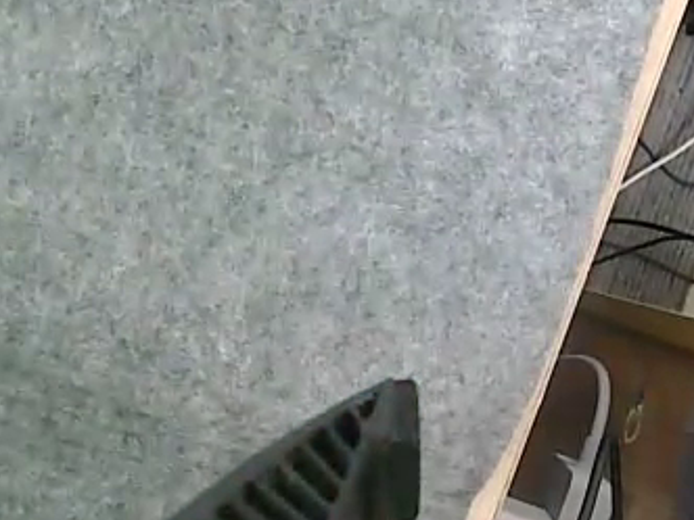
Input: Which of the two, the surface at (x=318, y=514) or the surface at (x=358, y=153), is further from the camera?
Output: The surface at (x=358, y=153) lies farther out.
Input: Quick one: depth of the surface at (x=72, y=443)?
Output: I'd estimate 256 mm.
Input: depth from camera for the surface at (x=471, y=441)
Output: Close to 246 mm.
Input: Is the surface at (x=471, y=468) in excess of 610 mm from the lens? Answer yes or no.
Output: No.
